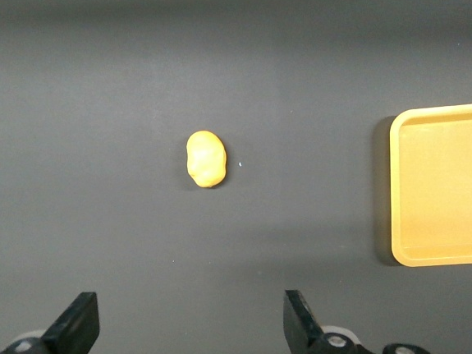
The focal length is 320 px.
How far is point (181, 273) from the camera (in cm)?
58.9
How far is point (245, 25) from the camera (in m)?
0.534
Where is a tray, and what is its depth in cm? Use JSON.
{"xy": [431, 139], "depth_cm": 53.2}
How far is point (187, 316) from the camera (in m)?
0.598
